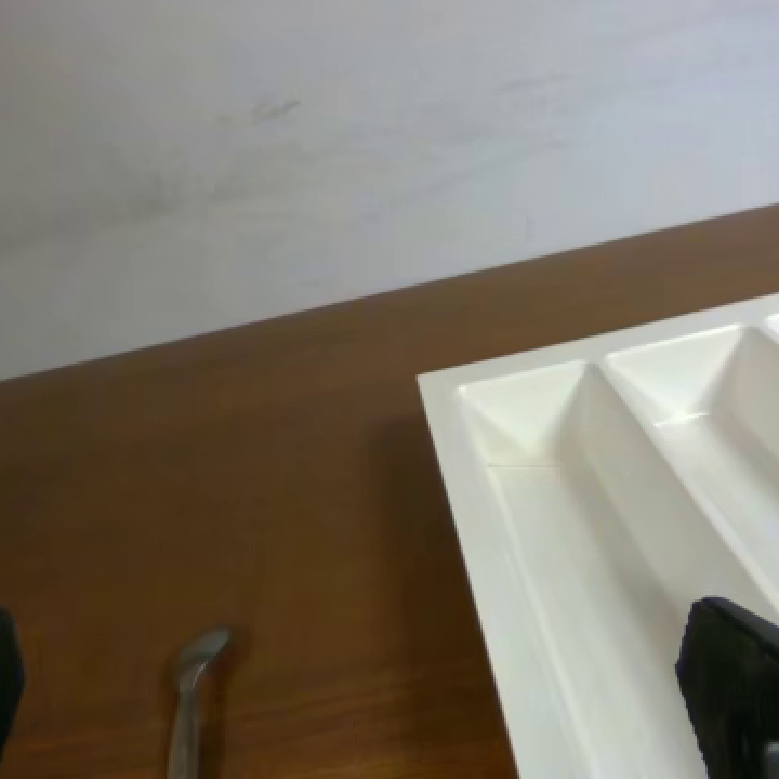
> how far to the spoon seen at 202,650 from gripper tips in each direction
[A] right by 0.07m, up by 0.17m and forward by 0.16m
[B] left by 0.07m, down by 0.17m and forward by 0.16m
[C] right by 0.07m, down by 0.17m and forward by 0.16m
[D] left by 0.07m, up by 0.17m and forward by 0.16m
B
